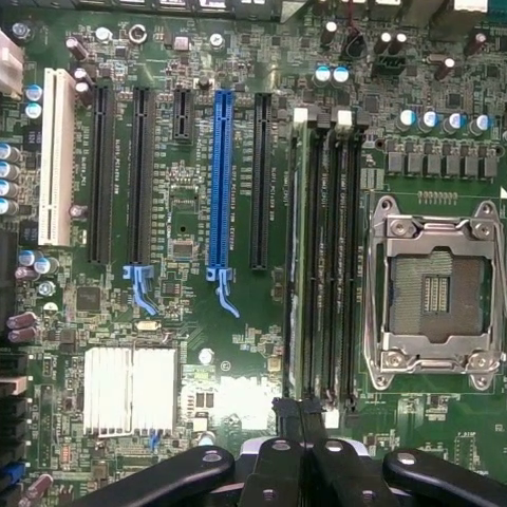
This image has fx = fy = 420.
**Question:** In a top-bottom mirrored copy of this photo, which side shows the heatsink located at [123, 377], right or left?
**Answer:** left

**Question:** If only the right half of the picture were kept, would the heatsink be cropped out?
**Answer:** yes

